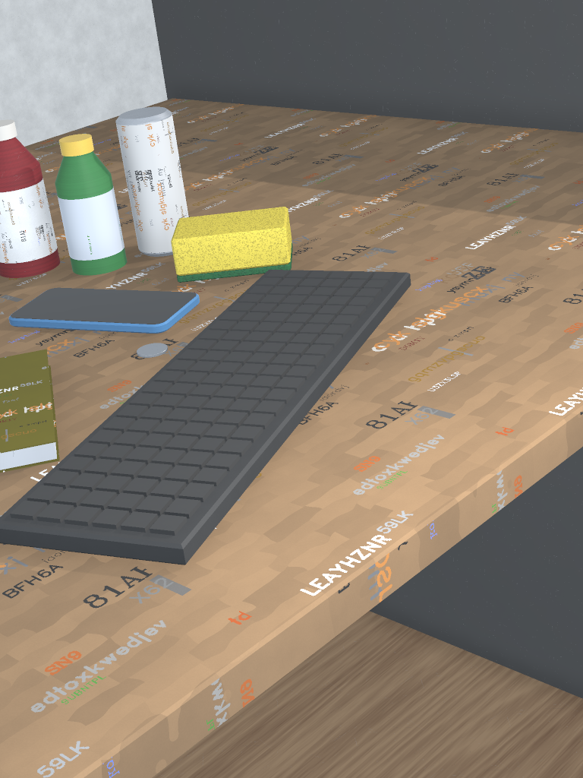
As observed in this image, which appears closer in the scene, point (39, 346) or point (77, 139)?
point (39, 346)

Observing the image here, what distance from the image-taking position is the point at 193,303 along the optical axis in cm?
109.9

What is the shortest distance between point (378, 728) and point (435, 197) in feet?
2.752

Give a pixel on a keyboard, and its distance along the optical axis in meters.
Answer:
(205, 421), 0.859 meters

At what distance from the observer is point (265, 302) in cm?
104.9

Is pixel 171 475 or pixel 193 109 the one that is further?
pixel 193 109

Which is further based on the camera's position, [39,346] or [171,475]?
[39,346]

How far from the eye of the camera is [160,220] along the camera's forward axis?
48.20 inches

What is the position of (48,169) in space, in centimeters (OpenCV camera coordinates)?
(-30.3, -27.5, 161.7)

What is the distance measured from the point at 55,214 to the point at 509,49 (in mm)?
553

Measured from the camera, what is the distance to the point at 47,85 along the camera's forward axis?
12.954 ft

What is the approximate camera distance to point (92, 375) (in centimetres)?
99.7

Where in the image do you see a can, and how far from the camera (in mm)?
(152, 177), 1207 mm

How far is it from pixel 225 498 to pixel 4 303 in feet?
1.580

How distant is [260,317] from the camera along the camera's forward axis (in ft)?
3.337

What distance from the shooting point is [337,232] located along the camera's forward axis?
1244 mm

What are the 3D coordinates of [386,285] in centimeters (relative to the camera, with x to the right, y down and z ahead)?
(7.7, -8.5, 105.5)

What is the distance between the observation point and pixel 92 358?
1.028 metres

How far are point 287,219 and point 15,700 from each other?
63.7cm
